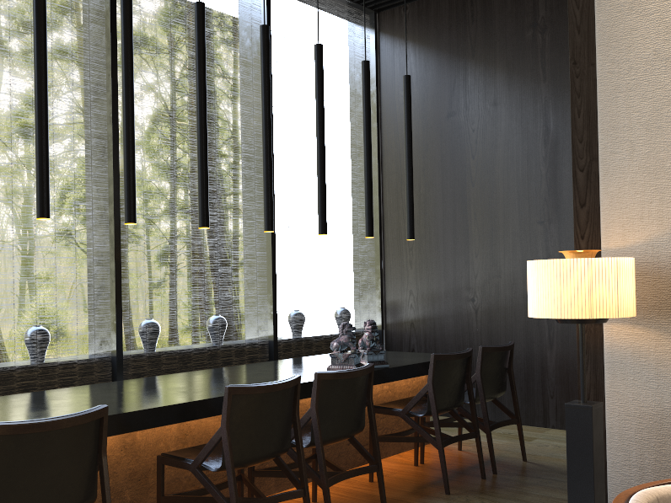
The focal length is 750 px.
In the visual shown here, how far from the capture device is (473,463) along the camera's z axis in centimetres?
506

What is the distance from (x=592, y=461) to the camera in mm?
2630

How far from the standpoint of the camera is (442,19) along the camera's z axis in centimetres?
699

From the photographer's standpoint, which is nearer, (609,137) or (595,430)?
(595,430)

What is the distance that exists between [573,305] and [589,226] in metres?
0.55

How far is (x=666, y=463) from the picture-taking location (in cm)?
276

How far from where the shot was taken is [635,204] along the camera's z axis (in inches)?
113

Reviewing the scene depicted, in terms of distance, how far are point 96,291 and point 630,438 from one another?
11.5 feet

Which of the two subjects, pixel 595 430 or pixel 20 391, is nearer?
pixel 595 430

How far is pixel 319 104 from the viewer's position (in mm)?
4953

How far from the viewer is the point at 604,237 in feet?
9.64

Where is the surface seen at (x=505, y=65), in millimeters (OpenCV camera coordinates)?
(1482, -1623, 6564)

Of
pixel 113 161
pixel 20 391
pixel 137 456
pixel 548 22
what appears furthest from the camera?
pixel 548 22

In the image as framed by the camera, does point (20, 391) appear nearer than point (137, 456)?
No

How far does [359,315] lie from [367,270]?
468mm

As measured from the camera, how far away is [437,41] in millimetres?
7024

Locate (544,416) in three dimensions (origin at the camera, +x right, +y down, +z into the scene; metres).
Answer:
(1.76, 1.39, 6.25)

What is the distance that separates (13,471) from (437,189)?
5118 millimetres

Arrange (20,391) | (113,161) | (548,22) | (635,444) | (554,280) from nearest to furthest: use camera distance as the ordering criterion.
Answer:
(554,280) < (635,444) < (20,391) < (113,161) < (548,22)

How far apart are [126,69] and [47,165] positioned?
693 millimetres

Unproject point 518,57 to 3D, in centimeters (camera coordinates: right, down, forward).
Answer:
(157, -167, 649)

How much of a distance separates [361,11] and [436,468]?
4.55m

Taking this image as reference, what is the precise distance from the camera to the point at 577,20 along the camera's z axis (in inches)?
119
